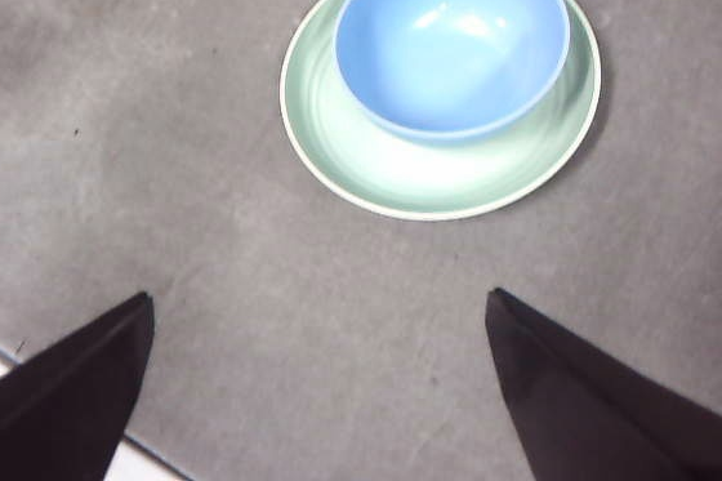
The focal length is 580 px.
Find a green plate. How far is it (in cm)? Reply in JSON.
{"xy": [393, 177], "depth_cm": 37.1}
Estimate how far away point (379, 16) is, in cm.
39.4
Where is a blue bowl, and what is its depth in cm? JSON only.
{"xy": [454, 32], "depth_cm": 40.5}
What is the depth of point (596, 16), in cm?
39.2
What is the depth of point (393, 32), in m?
0.41
